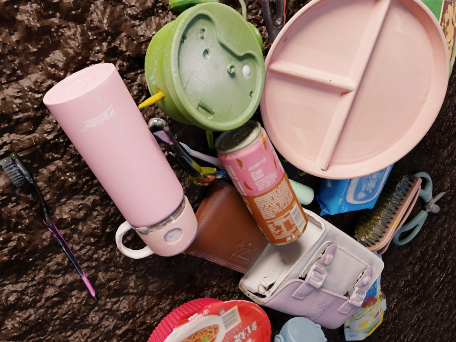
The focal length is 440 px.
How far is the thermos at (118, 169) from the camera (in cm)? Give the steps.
Edge pixels: (75, 72), (170, 256)
Physical size across the line of sight ≈ 19.8 cm
Apparent size = √((170 - 75)² + (256 - 72)²) = 207 px
Distance = focal length · physical size / apparent size = 440 · 19.8 / 207 = 42.1 cm
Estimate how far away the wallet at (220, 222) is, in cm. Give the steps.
Edge pixels: (234, 187), (209, 261)
Physical size across the line of sight ≈ 9.8 cm
Apparent size = √((234 - 209)² + (261 - 187)²) = 78 px
Distance = focal length · physical size / apparent size = 440 · 9.8 / 78 = 55.3 cm
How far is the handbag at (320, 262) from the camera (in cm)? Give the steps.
Edge pixels: (266, 245), (359, 307)
Physical size across the line of sight ≈ 16.4 cm
Apparent size = √((359 - 266)² + (307 - 245)²) = 112 px
Distance = focal length · physical size / apparent size = 440 · 16.4 / 112 = 64.4 cm
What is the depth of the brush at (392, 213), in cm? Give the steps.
Edge pixels: (411, 174), (365, 246)
Physical size across the line of sight ≈ 14.3 cm
Apparent size = √((411 - 365)² + (246 - 174)²) = 85 px
Distance = focal length · physical size / apparent size = 440 · 14.3 / 85 = 74.0 cm
